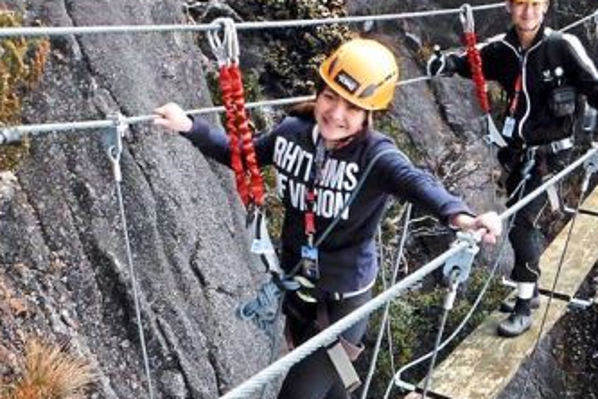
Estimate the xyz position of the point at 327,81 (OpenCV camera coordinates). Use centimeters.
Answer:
(9, -36, 265)

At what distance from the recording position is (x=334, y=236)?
2.81 meters

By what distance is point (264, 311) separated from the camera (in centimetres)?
283

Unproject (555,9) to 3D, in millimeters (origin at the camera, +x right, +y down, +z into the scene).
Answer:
(3015, -2225, 10007)

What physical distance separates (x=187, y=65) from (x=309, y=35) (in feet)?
9.76

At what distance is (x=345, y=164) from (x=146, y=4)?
9.20 feet

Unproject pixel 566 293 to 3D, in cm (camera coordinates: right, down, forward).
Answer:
(163, 58, 519)

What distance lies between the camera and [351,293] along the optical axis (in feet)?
9.26

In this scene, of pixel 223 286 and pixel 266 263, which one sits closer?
pixel 266 263

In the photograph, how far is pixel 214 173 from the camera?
16.7ft

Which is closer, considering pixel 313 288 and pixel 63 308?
pixel 313 288

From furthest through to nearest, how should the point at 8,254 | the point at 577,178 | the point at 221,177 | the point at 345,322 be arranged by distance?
the point at 577,178, the point at 221,177, the point at 8,254, the point at 345,322

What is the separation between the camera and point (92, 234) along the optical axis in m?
3.98

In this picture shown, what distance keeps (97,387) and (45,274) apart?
1.75 feet

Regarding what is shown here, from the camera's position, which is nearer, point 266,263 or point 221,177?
point 266,263

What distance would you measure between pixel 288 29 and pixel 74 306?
16.3 feet

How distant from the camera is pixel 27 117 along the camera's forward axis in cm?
397

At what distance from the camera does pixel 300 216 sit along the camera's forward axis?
9.36ft

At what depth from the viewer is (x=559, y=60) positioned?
422 centimetres

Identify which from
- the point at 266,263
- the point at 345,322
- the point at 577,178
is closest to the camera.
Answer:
the point at 345,322

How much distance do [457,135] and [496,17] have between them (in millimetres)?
1791

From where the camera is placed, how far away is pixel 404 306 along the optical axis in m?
7.19

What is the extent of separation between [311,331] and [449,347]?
444cm
